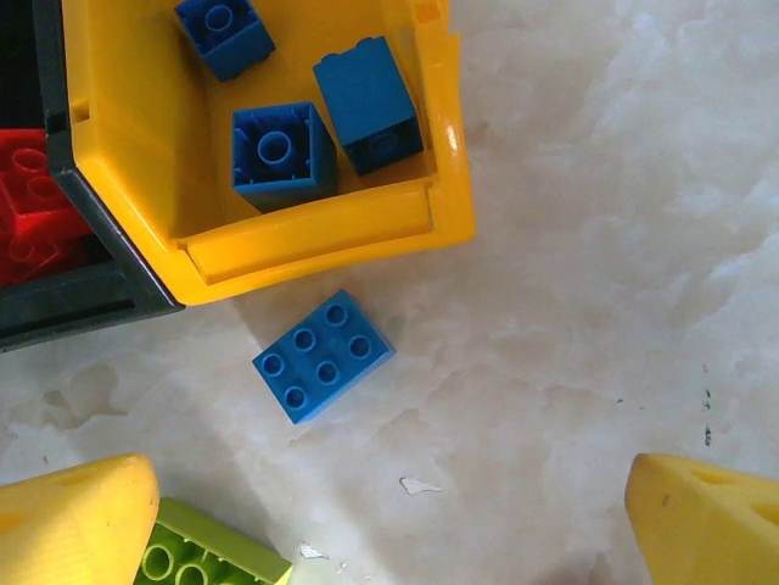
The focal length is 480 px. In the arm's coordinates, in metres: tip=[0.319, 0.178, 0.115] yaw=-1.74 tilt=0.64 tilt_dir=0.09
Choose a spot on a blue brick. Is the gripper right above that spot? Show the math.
Blue brick: pixel (334, 347)
Where the gripper would land: (440, 426)
Error right in the image ~ -0.039 m
Error up in the image ~ 0.032 m
Image right, in the arm's axes = (cos(yaw), sin(yaw)) = (cos(-1.74), sin(-1.74)) = (-0.168, -0.986)
Image up, in the arm's axes = (-sin(yaw), cos(yaw)) = (0.986, -0.168)
Move = error right * image right + error up * image up = -0.039 * (-0.168, -0.986) + 0.032 * (0.986, -0.168) = (0.038, 0.033) m
New position = tip + move = (0.319, 0.178) + (0.038, 0.033) = (0.357, 0.211) m
Length of the move = sqrt(0.038**2 + 0.033**2) = 0.050 m
Lined up (within 0.02 m)? 0.050 >= 0.02, so no
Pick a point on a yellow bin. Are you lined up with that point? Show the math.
Yellow bin: pixel (150, 110)
Where the gripper would land: (440, 426)
Error right in the image ~ -0.103 m
Error up in the image ~ 0.121 m
Image right, in the arm's axes = (cos(yaw), sin(yaw)) = (cos(-1.74), sin(-1.74)) = (-0.168, -0.986)
Image up, in the arm's axes = (-sin(yaw), cos(yaw)) = (0.986, -0.168)
Move = error right * image right + error up * image up = -0.103 * (-0.168, -0.986) + 0.121 * (0.986, -0.168) = (0.137, 0.081) m
New position = tip + move = (0.319, 0.178) + (0.137, 0.081) = (0.456, 0.259) m
Length of the move = sqrt(0.137**2 + 0.081**2) = 0.159 m
Lined up (within 0.02 m)? 0.159 >= 0.02, so no
